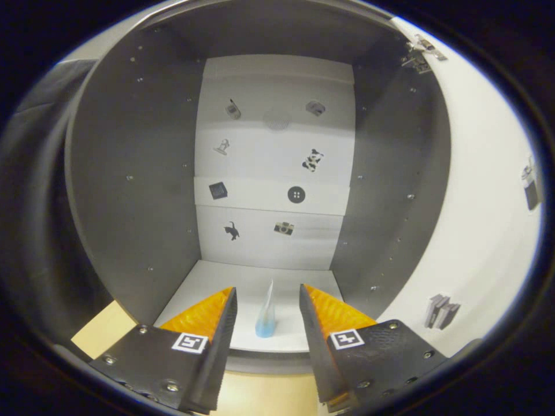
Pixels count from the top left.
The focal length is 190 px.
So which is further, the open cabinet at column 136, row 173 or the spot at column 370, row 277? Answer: the spot at column 370, row 277
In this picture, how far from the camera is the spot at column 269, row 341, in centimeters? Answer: 26.1 cm
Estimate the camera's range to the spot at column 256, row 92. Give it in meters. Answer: 0.395 m
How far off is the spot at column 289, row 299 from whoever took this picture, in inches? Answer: 15.1 in
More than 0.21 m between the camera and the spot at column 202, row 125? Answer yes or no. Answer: yes
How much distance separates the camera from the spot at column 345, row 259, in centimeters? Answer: 42.7 cm
